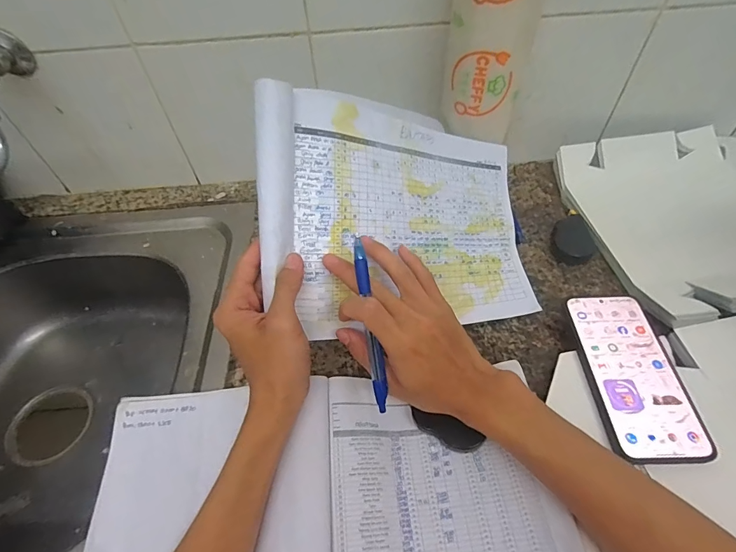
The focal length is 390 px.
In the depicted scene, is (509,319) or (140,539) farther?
(509,319)

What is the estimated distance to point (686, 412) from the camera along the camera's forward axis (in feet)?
1.11

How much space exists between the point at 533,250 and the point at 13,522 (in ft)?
2.34

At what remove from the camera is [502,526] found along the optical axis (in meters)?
0.31

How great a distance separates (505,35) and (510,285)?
0.26 m

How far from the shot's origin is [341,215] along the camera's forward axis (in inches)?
13.50

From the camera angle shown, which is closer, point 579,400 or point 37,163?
point 579,400

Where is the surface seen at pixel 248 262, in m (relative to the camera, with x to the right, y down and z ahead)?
(-0.100, -0.011, 0.323)

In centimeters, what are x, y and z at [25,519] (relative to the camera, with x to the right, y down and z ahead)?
(-41.1, 29.2, 46.4)

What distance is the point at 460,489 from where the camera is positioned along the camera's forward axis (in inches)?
13.12

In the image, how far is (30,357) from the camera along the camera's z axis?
1.881 feet

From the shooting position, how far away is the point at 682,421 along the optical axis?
334 millimetres

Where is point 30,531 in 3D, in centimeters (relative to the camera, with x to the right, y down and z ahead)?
(-39.4, 29.9, 45.3)

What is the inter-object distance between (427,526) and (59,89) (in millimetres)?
638

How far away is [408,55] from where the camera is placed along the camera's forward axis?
0.45 meters

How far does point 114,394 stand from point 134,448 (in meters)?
0.29

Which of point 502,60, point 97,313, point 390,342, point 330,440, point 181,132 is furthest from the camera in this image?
point 97,313

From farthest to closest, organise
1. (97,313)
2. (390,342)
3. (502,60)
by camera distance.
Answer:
(97,313) → (502,60) → (390,342)

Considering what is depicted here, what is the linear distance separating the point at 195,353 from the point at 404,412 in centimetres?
24.6

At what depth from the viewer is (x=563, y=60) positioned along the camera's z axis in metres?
0.50

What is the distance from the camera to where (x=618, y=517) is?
0.882 ft

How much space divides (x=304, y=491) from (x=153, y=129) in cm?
49.3

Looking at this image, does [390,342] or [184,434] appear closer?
[390,342]
